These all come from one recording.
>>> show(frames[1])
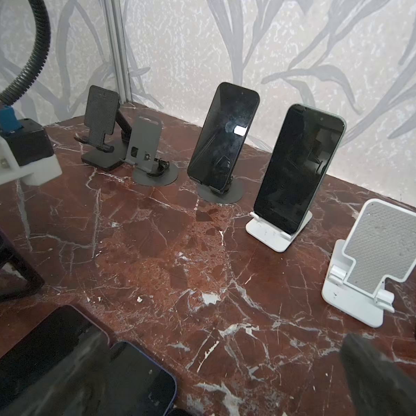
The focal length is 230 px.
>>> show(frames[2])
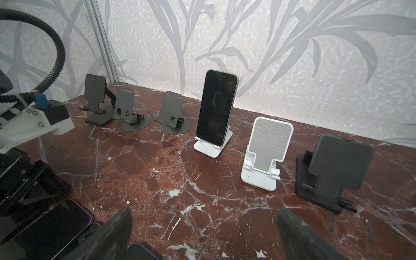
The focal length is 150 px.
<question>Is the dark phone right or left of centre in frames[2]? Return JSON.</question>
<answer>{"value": "left"}</answer>
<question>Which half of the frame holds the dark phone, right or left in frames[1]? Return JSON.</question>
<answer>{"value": "right"}</answer>
